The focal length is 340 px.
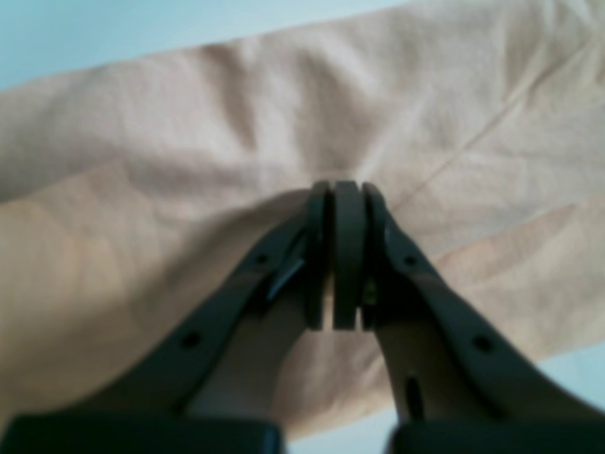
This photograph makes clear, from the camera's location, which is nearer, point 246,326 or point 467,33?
point 246,326

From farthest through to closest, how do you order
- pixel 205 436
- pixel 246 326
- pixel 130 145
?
pixel 130 145 → pixel 246 326 → pixel 205 436

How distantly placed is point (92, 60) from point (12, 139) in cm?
3.8

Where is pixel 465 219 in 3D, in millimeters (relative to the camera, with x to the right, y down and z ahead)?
(66, -3, 133)

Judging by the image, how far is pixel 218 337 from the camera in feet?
0.214

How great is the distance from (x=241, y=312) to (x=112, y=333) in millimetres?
84

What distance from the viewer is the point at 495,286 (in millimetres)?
141

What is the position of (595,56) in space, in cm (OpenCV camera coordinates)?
(12.0, -7.0, 12.8)

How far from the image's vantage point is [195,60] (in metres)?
0.126

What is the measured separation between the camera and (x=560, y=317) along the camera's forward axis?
0.140 m

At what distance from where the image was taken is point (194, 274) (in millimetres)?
131

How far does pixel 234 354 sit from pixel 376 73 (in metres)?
0.109

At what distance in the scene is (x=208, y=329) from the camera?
67 millimetres

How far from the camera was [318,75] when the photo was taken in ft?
0.409

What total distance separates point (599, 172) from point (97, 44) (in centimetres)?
20.2

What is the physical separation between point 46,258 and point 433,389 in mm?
133

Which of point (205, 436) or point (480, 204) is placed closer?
point (205, 436)

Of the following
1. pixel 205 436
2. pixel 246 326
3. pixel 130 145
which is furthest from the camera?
pixel 130 145

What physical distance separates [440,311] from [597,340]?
13.4 cm

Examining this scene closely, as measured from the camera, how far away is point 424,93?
0.422 ft

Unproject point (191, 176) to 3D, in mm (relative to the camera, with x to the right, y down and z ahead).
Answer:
(-39, -18, 126)

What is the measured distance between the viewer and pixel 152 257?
129 mm
